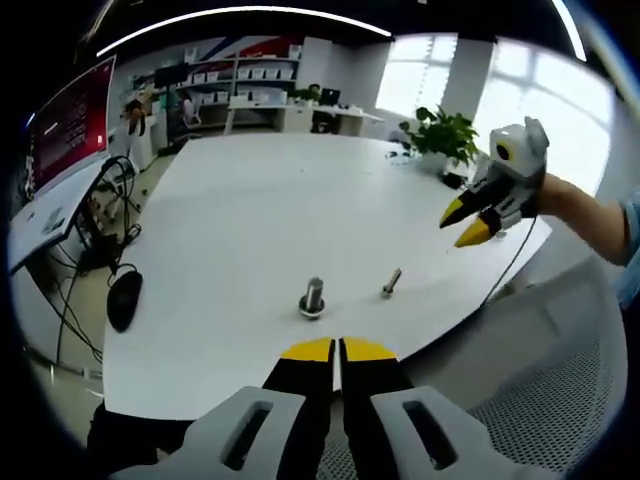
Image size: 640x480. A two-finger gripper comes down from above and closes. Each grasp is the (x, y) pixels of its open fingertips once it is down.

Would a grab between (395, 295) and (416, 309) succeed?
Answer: No

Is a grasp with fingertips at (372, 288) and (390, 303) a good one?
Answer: No

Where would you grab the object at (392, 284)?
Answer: [[382, 280], [399, 293]]

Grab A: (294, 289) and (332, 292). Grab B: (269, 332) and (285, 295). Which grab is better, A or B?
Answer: A

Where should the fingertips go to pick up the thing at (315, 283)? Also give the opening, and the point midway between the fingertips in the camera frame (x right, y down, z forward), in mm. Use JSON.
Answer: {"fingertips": [[291, 297], [334, 300]], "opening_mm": 58, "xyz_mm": [-25, 73, 272]}

